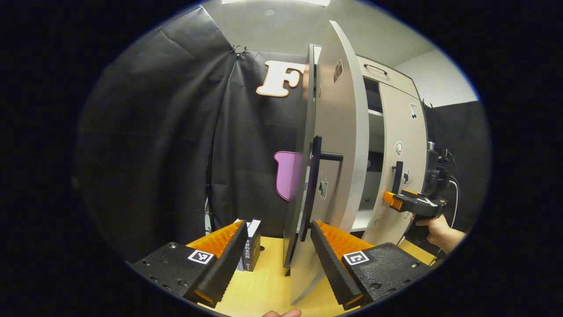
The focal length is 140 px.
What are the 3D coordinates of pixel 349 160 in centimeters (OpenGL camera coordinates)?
(6.9, 0.0, -12.8)

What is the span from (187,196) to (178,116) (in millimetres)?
395

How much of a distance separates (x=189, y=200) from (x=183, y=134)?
13.48 inches

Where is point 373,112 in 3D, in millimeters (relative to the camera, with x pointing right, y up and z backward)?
(329, 198, -395)

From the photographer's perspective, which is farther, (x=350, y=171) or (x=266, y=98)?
(x=266, y=98)

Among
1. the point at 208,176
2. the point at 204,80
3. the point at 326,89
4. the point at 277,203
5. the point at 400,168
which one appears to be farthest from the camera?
the point at 277,203

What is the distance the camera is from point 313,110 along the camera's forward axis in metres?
0.353

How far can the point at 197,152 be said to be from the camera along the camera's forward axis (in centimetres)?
56.3

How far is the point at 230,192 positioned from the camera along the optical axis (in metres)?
0.699

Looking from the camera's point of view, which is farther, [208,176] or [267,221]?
[267,221]

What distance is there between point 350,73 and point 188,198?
2.369 ft

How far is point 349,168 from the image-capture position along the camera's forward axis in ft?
0.417

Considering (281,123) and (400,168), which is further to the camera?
(281,123)

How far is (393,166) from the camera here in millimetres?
347

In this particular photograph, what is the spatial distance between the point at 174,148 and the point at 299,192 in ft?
1.601

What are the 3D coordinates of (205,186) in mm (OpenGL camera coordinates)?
(-374, -147, -619)

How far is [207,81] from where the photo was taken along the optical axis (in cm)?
49.2

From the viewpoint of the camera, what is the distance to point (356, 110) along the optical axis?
0.381ft

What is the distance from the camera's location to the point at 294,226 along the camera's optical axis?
1.267 ft

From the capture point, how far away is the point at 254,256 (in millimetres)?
450

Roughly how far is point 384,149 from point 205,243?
0.492m

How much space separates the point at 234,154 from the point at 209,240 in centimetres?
66.1

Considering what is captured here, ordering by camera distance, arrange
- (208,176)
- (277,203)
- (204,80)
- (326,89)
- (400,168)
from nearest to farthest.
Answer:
1. (326,89)
2. (400,168)
3. (204,80)
4. (208,176)
5. (277,203)
